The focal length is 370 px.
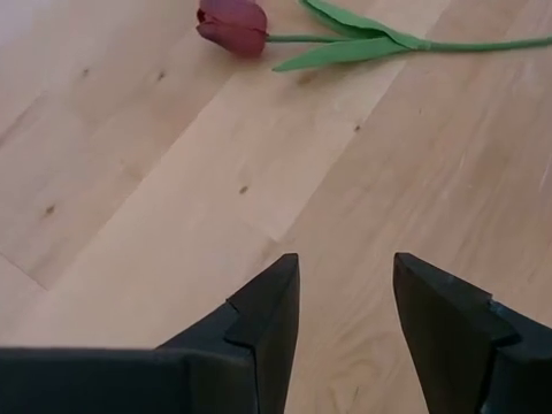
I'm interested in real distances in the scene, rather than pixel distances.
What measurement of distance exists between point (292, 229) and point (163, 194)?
0.279ft

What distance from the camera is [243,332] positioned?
0.207 ft

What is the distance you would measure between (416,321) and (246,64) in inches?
9.06

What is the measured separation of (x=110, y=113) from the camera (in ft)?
0.861

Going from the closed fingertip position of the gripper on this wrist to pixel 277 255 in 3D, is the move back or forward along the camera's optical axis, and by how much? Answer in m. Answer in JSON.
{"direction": "forward", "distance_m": 0.121}

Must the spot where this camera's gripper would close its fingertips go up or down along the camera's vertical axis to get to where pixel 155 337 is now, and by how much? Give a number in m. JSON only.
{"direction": "down", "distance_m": 0.055}

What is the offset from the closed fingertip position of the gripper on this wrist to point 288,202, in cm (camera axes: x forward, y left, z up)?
(13.1, 1.2, 2.3)

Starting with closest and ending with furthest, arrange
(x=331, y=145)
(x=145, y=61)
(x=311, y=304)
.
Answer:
1. (x=311, y=304)
2. (x=331, y=145)
3. (x=145, y=61)

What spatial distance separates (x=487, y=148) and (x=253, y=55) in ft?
0.574

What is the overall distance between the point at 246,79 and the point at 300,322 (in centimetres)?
16.8

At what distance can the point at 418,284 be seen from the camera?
0.084 m

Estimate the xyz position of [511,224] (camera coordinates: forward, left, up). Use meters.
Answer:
(0.226, -0.152, -0.011)

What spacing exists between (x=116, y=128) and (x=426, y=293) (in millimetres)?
238

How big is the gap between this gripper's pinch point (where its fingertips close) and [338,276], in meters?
0.119

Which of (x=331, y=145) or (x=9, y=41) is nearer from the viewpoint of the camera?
(x=331, y=145)

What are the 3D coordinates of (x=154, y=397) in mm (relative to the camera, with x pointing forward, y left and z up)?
(38, 12, -19)

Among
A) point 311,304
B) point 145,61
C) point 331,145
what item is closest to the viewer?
point 311,304

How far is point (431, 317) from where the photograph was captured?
0.077 meters

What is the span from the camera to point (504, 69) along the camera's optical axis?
258mm

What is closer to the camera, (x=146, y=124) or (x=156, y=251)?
(x=156, y=251)

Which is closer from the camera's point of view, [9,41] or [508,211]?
[508,211]

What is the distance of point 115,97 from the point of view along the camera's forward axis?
0.872ft

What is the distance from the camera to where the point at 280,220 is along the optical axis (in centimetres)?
23.5

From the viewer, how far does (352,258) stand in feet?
0.741

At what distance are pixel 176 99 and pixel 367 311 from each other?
0.188 meters

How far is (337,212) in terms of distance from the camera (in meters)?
0.235

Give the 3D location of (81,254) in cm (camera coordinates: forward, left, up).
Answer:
(23.6, 11.7, -2.9)
